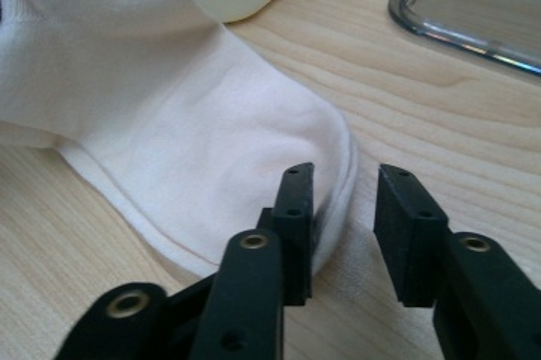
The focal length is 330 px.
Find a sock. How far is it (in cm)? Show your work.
Pixel: (139, 91)
Opposite edges: (111, 203), (231, 35)
Span in the image = √((231 − 111)² + (203 − 35)²) = 206 px
Real span ≈ 9.2 cm
Distance from the camera = focal length × real span / span in the image = 330 × 9.2 / 206 = 14.7 cm
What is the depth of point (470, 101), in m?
0.147
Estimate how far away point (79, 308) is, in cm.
11.0
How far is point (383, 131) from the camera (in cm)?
14.1
